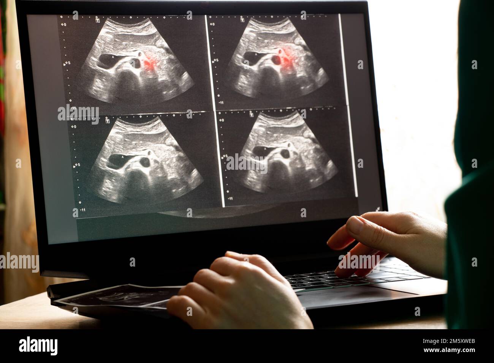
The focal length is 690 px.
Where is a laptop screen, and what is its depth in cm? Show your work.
Pixel: (201, 122)
Edges: (30, 120), (371, 120)
Size in the image = 371 - 30 = 341 px
Physical size ≈ 35.3 cm
Depth = focal length × physical size / size in the image = 690 × 35.3 / 341 = 71.4 cm
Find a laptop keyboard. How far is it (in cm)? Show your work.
Pixel: (354, 280)
Edges: (290, 283), (427, 276)
Size in the image = √((427 - 290)² + (283 - 276)²) = 137 px
Physical size ≈ 12.8 cm
Depth = focal length × physical size / size in the image = 690 × 12.8 / 137 = 64.5 cm
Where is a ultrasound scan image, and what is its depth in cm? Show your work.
Pixel: (124, 296)
Edges: (59, 300), (178, 291)
Size in the image = √((178 - 59)² + (300 - 291)²) = 119 px
Physical size ≈ 10.0 cm
Depth = focal length × physical size / size in the image = 690 × 10.0 / 119 = 58.0 cm
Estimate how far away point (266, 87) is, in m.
0.737
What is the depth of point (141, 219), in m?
0.685
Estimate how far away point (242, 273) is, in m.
0.523
